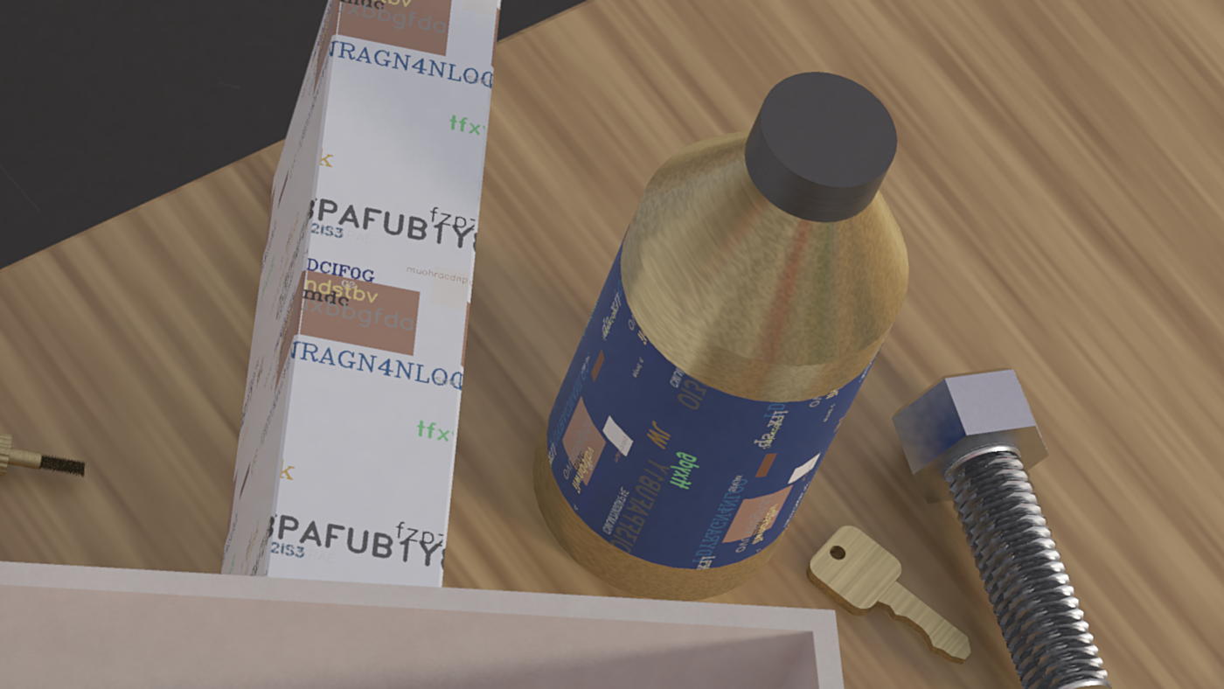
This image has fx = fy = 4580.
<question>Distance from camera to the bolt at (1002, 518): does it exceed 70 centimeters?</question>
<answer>yes</answer>
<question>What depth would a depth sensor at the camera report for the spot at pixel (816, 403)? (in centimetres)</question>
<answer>I'd say 100.2 centimeters.</answer>
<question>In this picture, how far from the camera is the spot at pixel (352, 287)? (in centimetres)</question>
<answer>Roughly 98.4 centimeters.</answer>
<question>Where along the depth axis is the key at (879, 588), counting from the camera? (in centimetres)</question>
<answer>Somewhere near 107.7 centimeters.</answer>
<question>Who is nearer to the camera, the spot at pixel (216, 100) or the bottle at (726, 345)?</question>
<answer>The bottle at (726, 345) is the nearer one.</answer>
